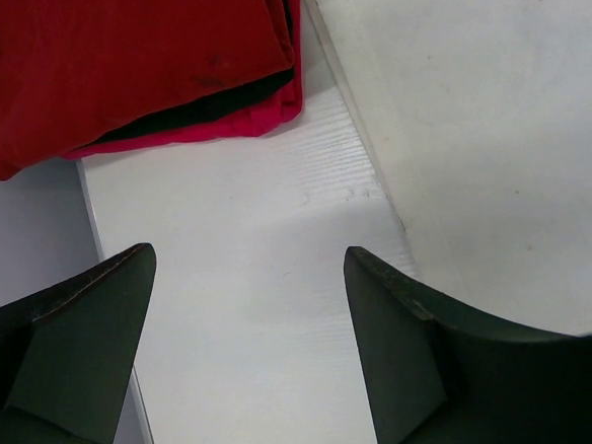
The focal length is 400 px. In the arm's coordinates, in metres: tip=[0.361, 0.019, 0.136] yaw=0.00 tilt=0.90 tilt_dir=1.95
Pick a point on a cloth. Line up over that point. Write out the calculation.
Cloth: pixel (86, 46)
Spot straight below the gripper: (333, 221)
Gap right in the picture ≈ -0.123 m
Gap up in the picture ≈ 0.103 m
Picture right, in the arm's axes = (cos(yaw), sin(yaw)) = (cos(0.00), sin(0.00)) = (1.000, 0.000)
Picture up, in the arm's axes = (-sin(yaw), cos(yaw)) = (0.000, 1.000)
Move = gap right * picture right + gap up * picture up = -0.123 * (1.000, 0.000) + 0.103 * (0.000, 1.000) = (-0.123, 0.103) m
Goal = tip + move = (0.361, 0.019) + (-0.123, 0.103) = (0.238, 0.122) m
Distance to move = sqrt((-0.123)^2 + 0.103^2) = 0.160 m
Lined up before the move (within 0.02 m)? 0.160 >= 0.02, so no
